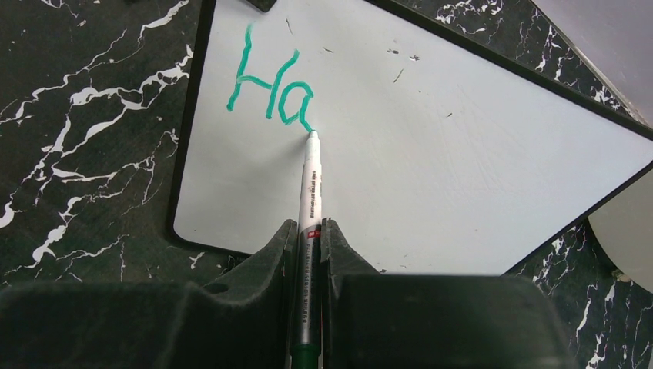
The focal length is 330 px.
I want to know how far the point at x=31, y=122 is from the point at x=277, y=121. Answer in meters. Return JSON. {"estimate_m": 0.207}
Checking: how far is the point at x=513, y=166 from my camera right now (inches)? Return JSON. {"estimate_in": 8.5}
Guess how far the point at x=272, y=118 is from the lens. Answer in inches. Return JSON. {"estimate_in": 7.4}
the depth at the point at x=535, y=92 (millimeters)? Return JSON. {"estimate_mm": 183}
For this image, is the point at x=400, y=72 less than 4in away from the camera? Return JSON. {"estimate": false}
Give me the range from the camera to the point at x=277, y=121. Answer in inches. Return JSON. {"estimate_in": 7.5}
